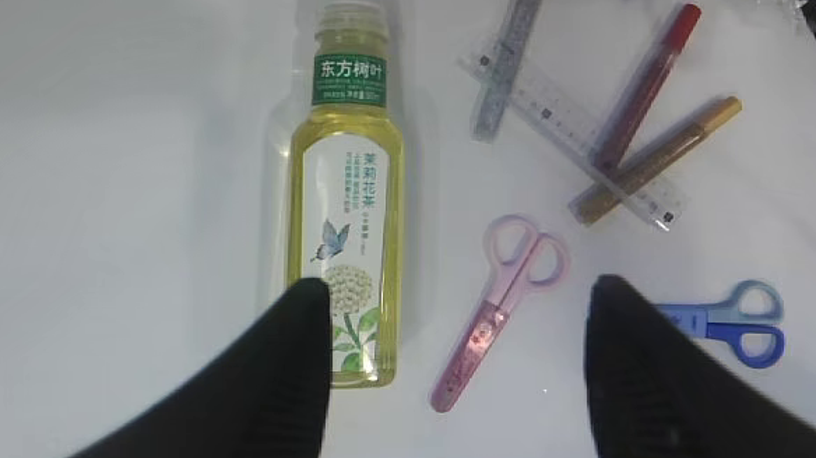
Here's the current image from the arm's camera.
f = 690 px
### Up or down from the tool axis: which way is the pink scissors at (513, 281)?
In the gripper's frame, pointing straight at the pink scissors at (513, 281) requires the gripper to move down.

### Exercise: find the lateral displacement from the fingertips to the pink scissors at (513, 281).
I need to move sideways to line up with the pink scissors at (513, 281), and the move is 3.6 centimeters to the right.

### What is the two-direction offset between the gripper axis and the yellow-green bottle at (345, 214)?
In the end effector's frame, pointing the fingers straight at the yellow-green bottle at (345, 214) calls for a shift of 5.6 centimeters to the left and 8.3 centimeters down.

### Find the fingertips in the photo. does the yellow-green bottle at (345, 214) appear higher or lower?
In the photo, the yellow-green bottle at (345, 214) appears higher than the fingertips.

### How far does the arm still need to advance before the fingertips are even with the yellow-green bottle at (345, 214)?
The gripper's remaining advance to be level with the yellow-green bottle at (345, 214) is 21.2 centimeters.

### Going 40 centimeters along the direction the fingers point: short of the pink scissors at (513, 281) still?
no

